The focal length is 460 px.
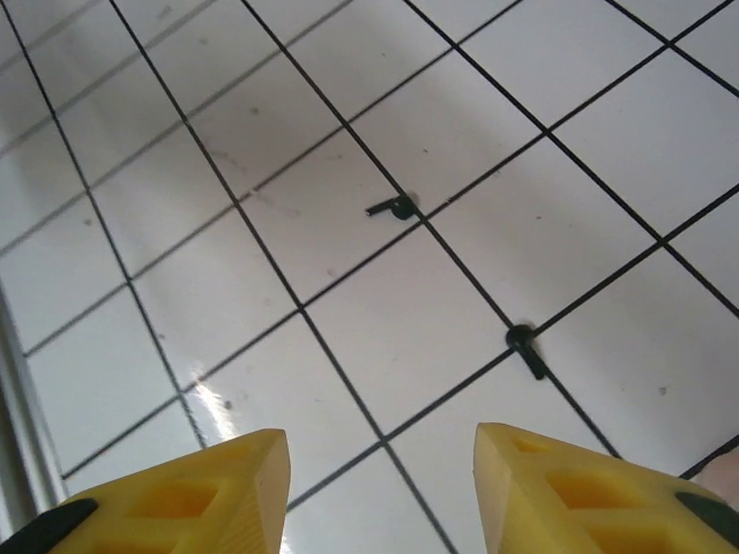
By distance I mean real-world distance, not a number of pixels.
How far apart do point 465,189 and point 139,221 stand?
0.820ft

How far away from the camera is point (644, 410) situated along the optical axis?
242mm

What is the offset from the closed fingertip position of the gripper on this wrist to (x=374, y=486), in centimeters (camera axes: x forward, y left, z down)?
(16.7, -0.1, 8.3)

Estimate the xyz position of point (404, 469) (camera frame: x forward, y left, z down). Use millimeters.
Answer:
(260, -20, 107)

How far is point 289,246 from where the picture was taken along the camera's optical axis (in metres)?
0.318

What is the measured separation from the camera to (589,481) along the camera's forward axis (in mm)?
69

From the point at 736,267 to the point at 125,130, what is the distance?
0.451 meters

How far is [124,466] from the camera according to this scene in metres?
0.298

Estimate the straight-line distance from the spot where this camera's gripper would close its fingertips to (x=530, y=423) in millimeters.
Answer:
187

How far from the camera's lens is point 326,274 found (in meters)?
0.306

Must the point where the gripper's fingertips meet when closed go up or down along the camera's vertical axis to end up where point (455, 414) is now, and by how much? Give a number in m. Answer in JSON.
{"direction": "down", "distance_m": 0.042}

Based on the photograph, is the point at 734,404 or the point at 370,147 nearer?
the point at 734,404

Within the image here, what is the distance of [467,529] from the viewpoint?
24.4 cm

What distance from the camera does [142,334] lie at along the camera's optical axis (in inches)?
12.77

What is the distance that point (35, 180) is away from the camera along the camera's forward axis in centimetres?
39.4

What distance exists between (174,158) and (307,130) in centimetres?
11.3

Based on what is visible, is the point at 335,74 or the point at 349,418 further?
the point at 335,74

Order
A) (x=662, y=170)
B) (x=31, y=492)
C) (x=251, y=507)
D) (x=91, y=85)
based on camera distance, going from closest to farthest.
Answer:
1. (x=251, y=507)
2. (x=662, y=170)
3. (x=31, y=492)
4. (x=91, y=85)

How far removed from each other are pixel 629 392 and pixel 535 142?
16.5cm

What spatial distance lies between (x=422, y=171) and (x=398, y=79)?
0.082 meters

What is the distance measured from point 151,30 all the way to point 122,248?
217mm

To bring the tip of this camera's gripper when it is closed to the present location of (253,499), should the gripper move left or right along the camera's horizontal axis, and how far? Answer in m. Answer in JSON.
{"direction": "left", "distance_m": 0.020}

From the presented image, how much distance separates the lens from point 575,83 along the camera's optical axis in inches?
12.05

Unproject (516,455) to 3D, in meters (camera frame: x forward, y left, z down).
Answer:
(0.074, -0.024, 0.028)

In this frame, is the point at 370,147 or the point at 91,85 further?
the point at 91,85

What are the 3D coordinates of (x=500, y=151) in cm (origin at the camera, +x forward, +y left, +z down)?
(30.4, -8.8, -8.7)

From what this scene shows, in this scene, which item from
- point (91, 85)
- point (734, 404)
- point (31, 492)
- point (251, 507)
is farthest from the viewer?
point (91, 85)
